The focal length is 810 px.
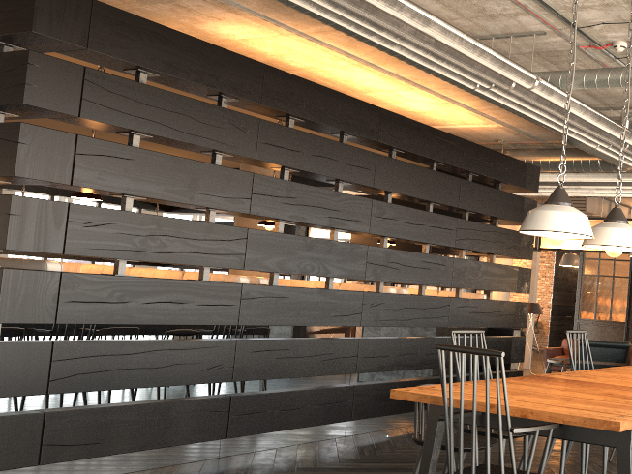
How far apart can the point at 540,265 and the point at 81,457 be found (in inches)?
602

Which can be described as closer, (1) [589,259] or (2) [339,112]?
(2) [339,112]

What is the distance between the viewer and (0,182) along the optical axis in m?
5.47

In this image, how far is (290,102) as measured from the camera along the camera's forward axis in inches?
249

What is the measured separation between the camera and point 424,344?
7527 millimetres

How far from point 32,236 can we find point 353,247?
2438 millimetres

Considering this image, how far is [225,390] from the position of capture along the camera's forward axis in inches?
239

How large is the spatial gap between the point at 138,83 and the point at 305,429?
2.79 meters

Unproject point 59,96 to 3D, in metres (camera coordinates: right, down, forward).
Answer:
(-1.30, -0.76, 5.18)

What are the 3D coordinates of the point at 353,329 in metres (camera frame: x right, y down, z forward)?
(0.31, 0.76, 6.94)

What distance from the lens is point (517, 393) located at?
12.4 feet

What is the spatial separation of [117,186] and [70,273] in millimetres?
568

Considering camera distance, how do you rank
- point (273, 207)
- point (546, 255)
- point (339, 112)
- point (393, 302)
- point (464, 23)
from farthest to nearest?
point (546, 255), point (393, 302), point (339, 112), point (273, 207), point (464, 23)

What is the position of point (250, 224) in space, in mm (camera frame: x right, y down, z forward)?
(-660, -128, 9680)

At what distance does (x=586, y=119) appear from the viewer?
6.11 metres

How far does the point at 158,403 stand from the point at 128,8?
2871 millimetres

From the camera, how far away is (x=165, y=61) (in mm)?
5611

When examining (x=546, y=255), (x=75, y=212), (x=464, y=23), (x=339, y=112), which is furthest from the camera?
(x=546, y=255)

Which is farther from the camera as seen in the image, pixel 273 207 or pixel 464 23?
pixel 273 207

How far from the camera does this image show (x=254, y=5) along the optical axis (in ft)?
19.8

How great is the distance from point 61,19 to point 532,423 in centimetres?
343

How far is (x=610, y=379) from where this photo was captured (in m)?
4.61
